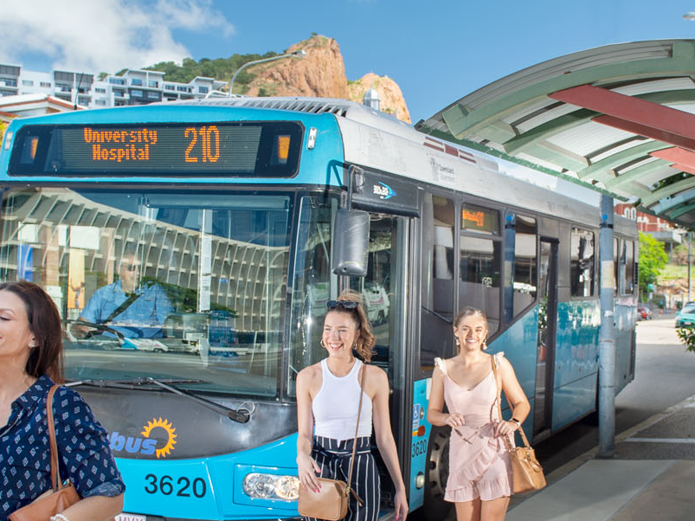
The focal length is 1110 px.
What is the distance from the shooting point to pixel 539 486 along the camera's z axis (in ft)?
19.2

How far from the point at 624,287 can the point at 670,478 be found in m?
5.12

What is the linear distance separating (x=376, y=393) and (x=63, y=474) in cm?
225

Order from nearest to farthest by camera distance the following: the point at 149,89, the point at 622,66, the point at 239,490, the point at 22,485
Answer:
the point at 22,485
the point at 239,490
the point at 622,66
the point at 149,89

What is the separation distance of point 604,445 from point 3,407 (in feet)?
32.3

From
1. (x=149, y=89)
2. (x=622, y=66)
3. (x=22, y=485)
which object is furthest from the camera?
(x=149, y=89)

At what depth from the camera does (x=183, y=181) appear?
6946 mm

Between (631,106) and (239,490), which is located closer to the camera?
(239,490)

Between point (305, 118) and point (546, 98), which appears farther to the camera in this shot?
point (546, 98)

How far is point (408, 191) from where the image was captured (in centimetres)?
765

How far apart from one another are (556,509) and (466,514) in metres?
3.14

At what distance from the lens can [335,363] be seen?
5.09m

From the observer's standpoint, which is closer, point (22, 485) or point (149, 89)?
point (22, 485)

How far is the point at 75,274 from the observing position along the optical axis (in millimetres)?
7093

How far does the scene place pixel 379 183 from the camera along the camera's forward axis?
7.19 m

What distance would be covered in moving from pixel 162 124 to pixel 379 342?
196 cm

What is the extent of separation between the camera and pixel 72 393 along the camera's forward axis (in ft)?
10.2

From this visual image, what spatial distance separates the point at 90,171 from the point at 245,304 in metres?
1.41

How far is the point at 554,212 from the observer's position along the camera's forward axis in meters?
11.5

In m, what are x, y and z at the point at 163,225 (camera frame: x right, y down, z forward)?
(-1.12, -0.21, 6.92)

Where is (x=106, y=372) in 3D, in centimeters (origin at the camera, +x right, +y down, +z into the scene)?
(-146, 69, 685)

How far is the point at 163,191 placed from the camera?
702 cm

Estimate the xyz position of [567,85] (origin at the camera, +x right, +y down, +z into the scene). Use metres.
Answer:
(1.77, -1.40, 8.96)
